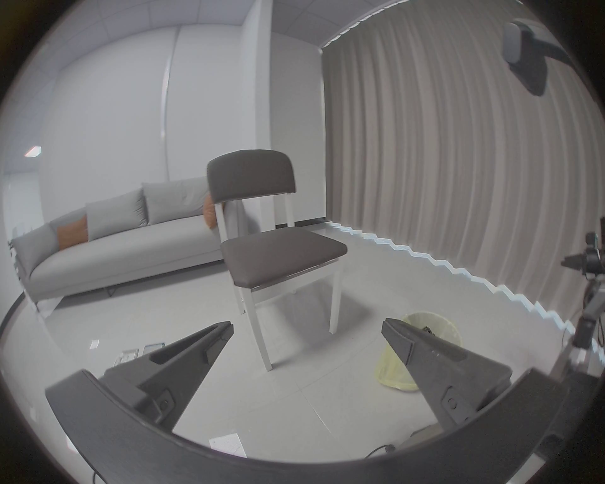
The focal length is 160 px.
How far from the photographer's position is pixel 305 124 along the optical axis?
192.8 cm

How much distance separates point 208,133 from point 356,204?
73.90 inches

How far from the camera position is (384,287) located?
1001 millimetres

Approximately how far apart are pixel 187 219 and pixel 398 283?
1.72 meters

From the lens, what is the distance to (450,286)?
3.001 ft

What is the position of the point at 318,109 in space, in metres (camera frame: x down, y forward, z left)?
(-1.936, 1.937, -0.226)

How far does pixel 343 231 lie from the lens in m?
2.19

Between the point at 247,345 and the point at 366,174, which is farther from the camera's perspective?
the point at 366,174

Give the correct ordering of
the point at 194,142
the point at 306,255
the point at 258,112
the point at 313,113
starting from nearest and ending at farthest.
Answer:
the point at 306,255 → the point at 258,112 → the point at 194,142 → the point at 313,113

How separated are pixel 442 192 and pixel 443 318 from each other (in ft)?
3.93

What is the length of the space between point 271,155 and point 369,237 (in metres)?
1.60

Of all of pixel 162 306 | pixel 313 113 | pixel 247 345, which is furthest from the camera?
pixel 313 113

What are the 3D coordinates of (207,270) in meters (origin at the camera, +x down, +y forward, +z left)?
(0.234, 1.260, 0.808)

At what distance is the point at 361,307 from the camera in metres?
0.85

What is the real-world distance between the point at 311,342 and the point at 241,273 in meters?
0.49

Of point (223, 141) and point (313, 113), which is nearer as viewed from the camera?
point (223, 141)

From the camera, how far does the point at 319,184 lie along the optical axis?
2.32 m

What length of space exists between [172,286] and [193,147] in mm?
1376

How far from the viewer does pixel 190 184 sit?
50.72 inches

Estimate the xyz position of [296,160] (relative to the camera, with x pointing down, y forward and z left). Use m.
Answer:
(-1.106, 2.030, 0.085)

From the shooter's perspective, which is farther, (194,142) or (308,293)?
(194,142)

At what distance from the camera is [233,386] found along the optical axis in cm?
45.7

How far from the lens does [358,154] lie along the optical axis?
1.72 m
